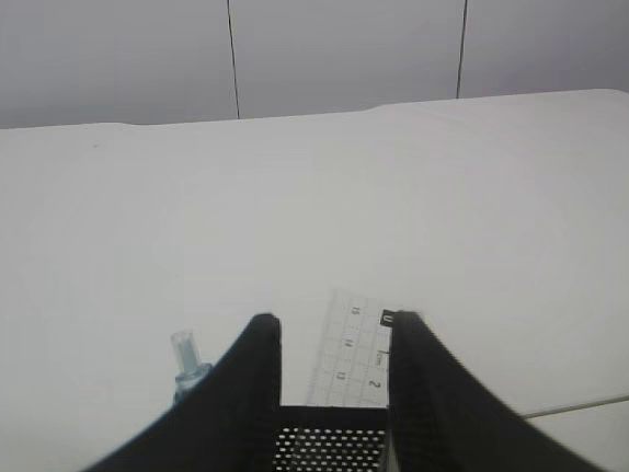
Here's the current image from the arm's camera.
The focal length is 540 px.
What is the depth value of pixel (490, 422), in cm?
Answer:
7.7cm
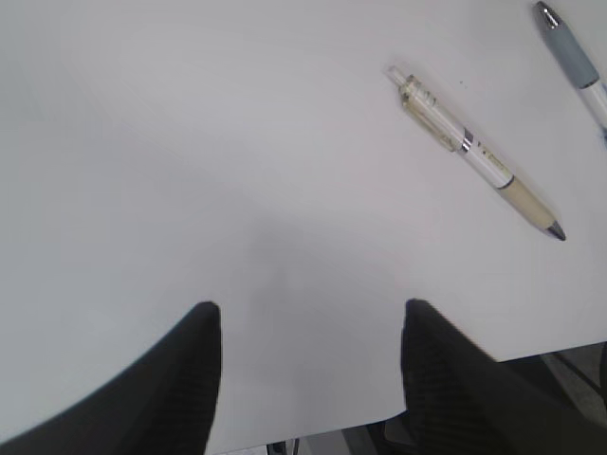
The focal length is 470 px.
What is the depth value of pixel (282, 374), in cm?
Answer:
28.4cm
